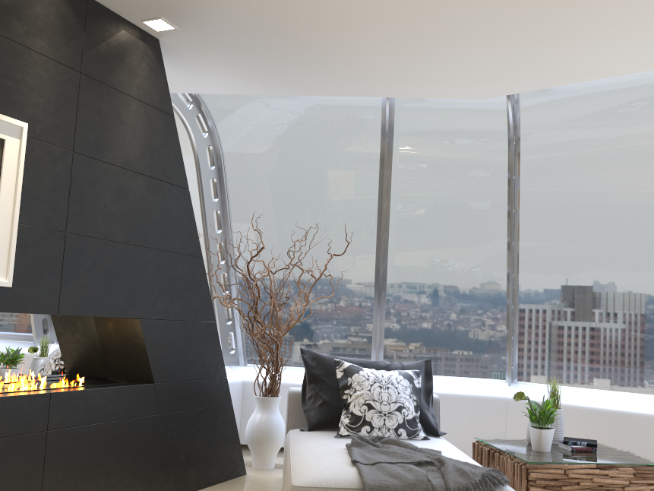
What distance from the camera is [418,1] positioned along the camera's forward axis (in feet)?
11.7

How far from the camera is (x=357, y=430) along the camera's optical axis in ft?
14.3

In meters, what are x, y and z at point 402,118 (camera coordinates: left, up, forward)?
(-0.67, 1.12, 5.98)

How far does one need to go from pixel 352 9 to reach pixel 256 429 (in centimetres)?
328

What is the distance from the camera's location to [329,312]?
6523 millimetres

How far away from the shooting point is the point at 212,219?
20.7ft

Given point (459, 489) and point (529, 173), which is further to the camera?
point (529, 173)

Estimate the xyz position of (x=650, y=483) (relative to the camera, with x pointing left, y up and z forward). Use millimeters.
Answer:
(-2028, -1488, 4116)

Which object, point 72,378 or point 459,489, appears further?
point 72,378

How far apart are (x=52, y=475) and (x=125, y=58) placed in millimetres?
2357

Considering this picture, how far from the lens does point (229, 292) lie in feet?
21.5

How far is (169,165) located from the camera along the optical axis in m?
4.37

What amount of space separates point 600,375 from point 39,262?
15.4 ft

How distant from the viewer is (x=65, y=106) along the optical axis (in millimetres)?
3619

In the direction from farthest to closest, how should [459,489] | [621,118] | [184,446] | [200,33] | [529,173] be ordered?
[529,173] → [621,118] → [184,446] → [200,33] → [459,489]

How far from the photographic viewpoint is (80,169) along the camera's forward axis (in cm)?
371

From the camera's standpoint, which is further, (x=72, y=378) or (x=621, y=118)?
(x=621, y=118)

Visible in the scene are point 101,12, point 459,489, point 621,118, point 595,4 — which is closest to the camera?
point 459,489

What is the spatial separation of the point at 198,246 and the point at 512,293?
9.68 feet

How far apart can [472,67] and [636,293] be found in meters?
2.57

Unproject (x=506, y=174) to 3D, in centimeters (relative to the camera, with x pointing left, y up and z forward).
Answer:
(-163, 64, 608)

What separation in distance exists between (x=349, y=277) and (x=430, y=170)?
1257 millimetres

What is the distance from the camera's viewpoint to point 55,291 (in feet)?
11.6
